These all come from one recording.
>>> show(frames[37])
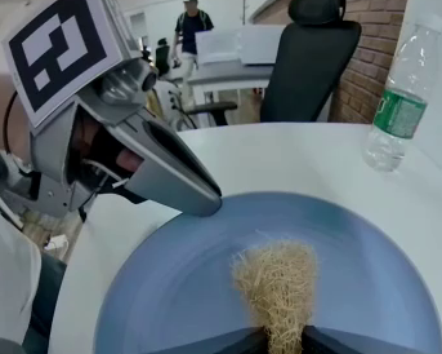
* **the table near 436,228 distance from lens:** 5.3 inches
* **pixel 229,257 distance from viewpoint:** 6.6 inches
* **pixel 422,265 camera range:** 4.3 inches
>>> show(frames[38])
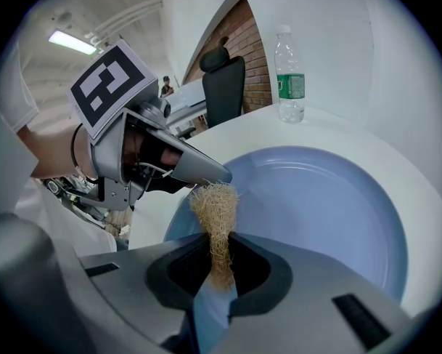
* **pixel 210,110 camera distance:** 30.6 inches
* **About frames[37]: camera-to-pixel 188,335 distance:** 4.8 inches
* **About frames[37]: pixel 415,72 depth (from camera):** 6.2 inches
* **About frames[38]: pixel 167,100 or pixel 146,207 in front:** pixel 146,207
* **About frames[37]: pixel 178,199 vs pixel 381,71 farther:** pixel 381,71
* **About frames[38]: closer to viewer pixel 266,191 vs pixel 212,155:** pixel 266,191
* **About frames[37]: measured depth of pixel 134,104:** 6.2 inches
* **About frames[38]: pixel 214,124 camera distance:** 32.1 inches
